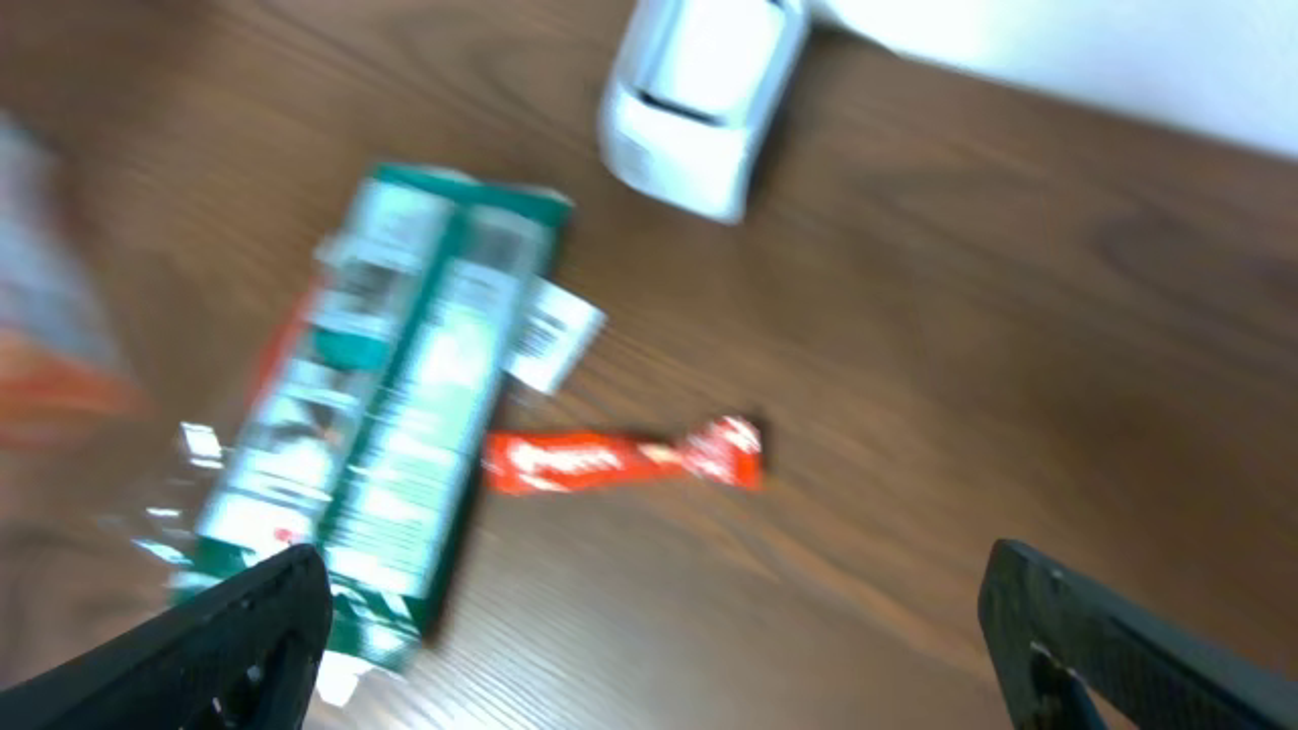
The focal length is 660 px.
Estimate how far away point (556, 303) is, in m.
0.421
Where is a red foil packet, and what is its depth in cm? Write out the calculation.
Position in the image: (552, 463)
Edges: (483, 457), (761, 452)
Size in the image = sqrt((761 - 483)**2 + (457 - 452)**2) = 278 px
True size ~ 16.3 cm
Distance = focal length * true size / size in the image = 660 * 16.3 / 278 = 38.7 cm
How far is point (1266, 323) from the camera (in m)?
0.353
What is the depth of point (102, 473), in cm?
43.9
